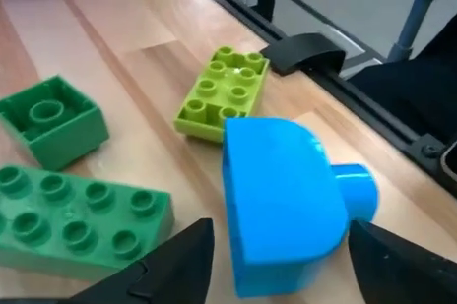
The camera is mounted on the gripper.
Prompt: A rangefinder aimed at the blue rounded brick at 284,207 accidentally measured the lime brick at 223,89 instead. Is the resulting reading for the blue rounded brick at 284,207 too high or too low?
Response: too high

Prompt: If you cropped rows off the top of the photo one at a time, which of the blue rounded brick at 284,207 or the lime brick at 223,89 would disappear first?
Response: the lime brick

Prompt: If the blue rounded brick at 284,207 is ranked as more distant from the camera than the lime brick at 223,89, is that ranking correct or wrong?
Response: wrong

